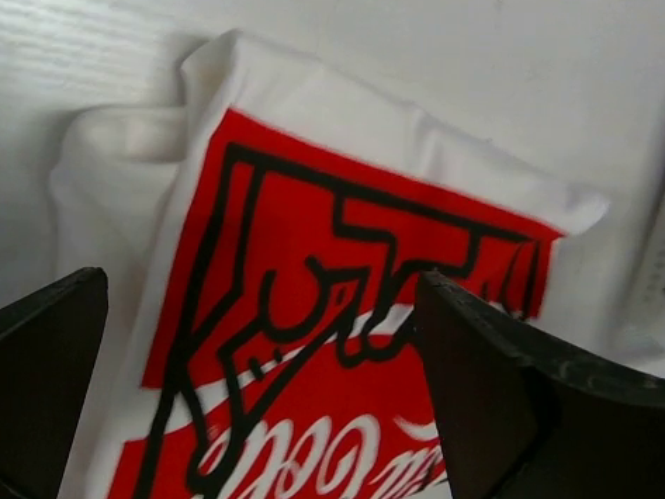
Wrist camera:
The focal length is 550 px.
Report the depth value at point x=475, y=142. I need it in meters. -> 0.295 m
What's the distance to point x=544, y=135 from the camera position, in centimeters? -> 37.6 cm
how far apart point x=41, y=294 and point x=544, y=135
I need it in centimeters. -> 34.1 cm
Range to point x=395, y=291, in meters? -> 0.275 m
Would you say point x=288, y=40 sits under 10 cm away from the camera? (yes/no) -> no
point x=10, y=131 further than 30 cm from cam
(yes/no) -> no
